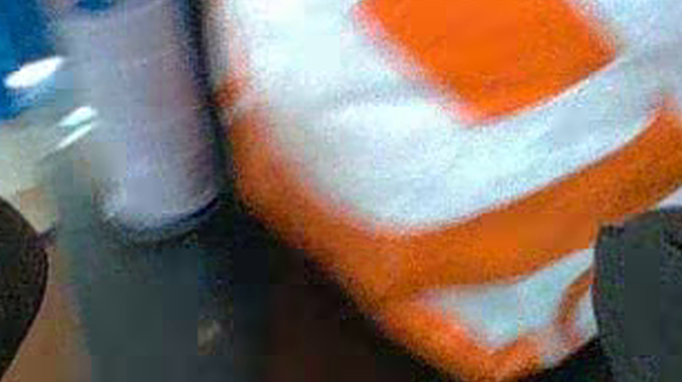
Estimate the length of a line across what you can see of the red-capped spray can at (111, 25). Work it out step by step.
Actual size ≈ 5.3 cm
Endpoints: (63, 38), (190, 4)
Apparent size = √((190 − 63)² + (38 − 4)²) = 131 px
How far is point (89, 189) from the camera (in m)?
0.456
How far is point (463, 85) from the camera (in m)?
0.259
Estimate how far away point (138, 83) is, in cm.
37.5
